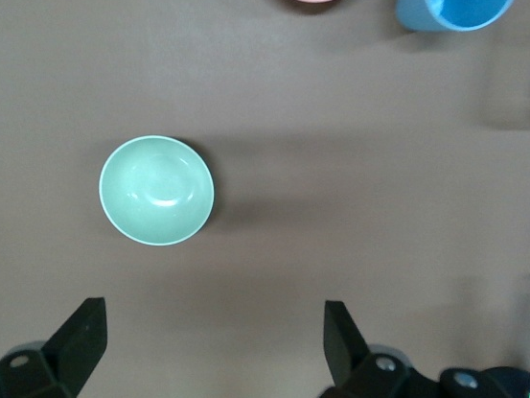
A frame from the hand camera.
Query: depth from camera for the green bowl at (156, 183)
a) 484 millimetres
b) 250 millimetres
Result: a
Query: Tell me the width of the green bowl at (156, 183) in the real world.
a) 88 millimetres
b) 322 millimetres
c) 209 millimetres
d) 135 millimetres
Result: d
